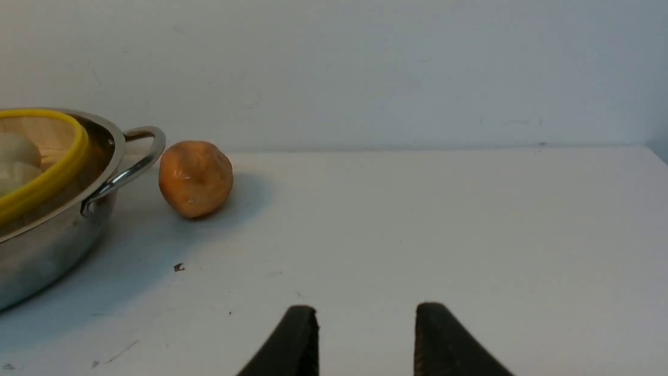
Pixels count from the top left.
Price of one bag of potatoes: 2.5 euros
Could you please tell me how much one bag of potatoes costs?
2.5 euros

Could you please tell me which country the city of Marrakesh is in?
Morocco

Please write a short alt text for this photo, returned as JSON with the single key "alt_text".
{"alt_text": "A lumpy orange-brown object beside a silver metal pot with a yellow-rimmed container inside, on a white surface, with two dark gripper fingers in the foreground."}

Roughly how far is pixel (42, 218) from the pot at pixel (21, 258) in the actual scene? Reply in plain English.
About 0.034m apart.

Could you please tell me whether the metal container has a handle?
Yes, a looped handle can be seen on its side.

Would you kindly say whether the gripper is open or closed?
It is open.

